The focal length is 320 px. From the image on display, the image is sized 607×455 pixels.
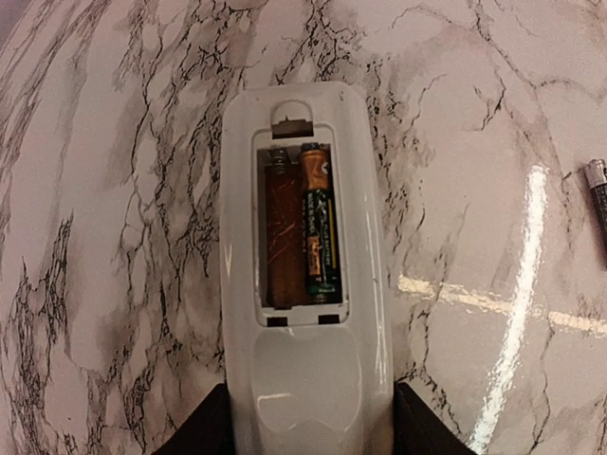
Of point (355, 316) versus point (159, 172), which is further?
point (159, 172)

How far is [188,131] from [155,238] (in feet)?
0.158

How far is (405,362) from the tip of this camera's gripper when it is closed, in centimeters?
3.3

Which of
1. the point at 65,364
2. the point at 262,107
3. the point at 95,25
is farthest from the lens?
the point at 95,25

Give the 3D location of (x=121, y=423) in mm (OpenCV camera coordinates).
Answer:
(-87, 88, 113)

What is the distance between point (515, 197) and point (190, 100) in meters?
0.140

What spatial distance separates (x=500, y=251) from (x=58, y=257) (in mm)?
203

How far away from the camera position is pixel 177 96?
0.436 ft

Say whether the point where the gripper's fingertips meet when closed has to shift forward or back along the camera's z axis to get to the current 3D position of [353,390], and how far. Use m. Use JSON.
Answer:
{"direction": "back", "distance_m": 0.017}

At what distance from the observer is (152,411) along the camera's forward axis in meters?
0.111

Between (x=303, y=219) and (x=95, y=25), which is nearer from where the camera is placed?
(x=303, y=219)

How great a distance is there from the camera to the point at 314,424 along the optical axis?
7.4cm

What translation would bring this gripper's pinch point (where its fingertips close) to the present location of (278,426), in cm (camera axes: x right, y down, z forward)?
(-0.9, -0.2, -1.8)

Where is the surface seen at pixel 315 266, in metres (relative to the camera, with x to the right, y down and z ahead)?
(0.002, 0.009, 0.087)

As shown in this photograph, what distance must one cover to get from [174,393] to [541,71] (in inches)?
8.11

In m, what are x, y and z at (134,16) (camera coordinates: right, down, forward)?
(-0.116, -0.144, 0.156)

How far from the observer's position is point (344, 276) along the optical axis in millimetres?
83

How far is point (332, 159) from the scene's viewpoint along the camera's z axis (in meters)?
0.090

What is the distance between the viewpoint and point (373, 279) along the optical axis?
84 mm

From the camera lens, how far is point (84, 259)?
130 mm

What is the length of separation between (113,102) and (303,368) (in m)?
0.164

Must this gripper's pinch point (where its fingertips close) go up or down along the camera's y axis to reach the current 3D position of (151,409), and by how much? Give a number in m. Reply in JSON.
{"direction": "down", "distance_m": 0.022}

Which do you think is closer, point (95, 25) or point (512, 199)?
point (512, 199)

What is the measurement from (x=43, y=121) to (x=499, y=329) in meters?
0.279

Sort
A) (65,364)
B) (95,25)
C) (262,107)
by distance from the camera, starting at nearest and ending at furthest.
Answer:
(262,107) < (65,364) < (95,25)

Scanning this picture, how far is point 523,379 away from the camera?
8.7cm

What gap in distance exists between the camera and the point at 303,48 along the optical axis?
124 millimetres
